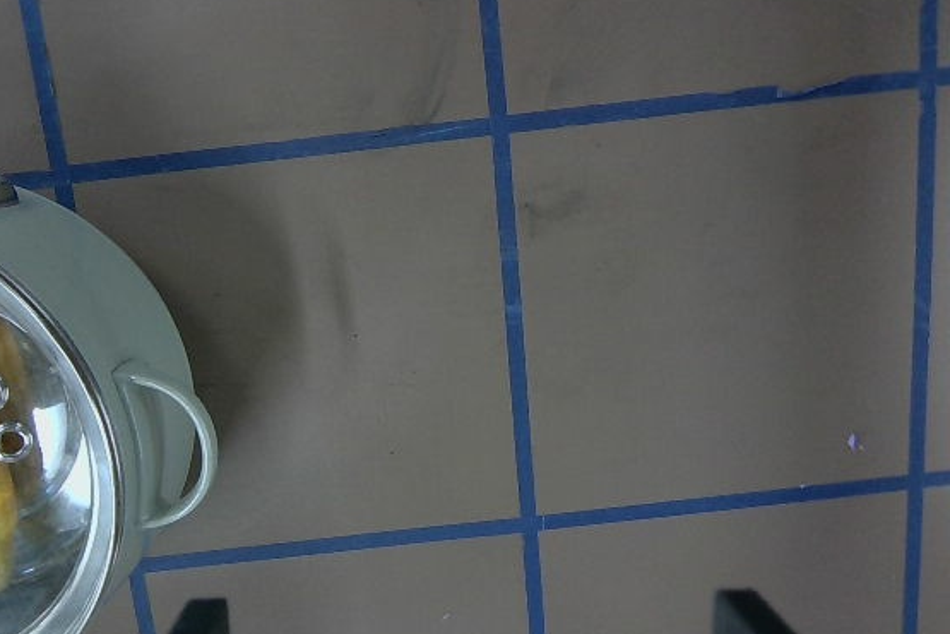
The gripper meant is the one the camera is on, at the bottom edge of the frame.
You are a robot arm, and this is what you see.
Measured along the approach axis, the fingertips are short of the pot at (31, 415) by 24.0 cm.
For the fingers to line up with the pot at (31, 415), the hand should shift 20.2 cm to the left.
